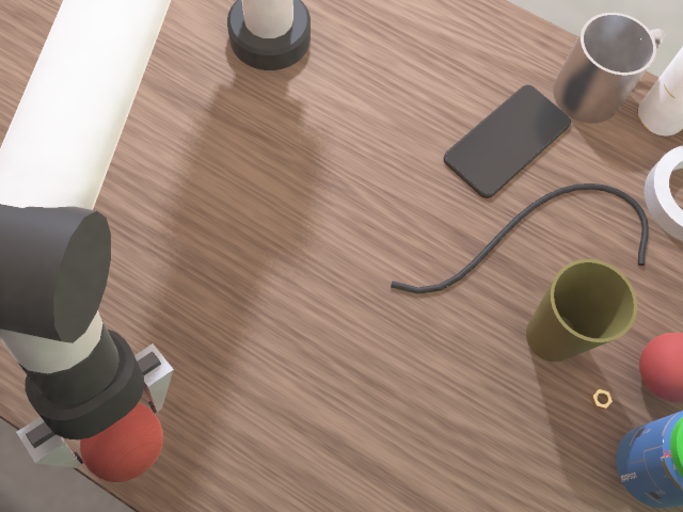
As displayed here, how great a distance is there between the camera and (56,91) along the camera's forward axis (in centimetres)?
38.3

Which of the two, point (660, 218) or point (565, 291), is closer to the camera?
point (565, 291)

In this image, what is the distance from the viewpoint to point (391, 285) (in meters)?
0.735

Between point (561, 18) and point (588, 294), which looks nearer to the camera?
point (588, 294)

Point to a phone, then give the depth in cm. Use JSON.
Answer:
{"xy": [506, 141], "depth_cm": 79.4}

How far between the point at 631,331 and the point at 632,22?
319 mm

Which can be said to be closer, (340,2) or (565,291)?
(565,291)

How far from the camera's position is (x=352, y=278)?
73.6cm

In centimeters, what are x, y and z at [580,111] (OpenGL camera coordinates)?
(26.1, 15.8, -80.3)

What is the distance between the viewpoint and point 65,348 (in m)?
0.411

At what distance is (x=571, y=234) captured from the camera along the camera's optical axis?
0.765m

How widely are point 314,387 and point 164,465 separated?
0.498ft

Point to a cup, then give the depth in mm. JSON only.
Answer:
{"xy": [583, 308], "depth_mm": 695}

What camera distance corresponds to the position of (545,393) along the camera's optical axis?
2.303ft

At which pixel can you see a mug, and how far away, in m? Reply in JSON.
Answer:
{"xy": [613, 50], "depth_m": 0.807}

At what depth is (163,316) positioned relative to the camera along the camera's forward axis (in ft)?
2.341

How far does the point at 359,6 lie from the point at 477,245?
32.4 cm

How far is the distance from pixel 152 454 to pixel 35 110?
276mm

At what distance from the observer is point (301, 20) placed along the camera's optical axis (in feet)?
2.652

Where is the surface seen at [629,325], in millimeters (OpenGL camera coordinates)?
(239, -58, -610)
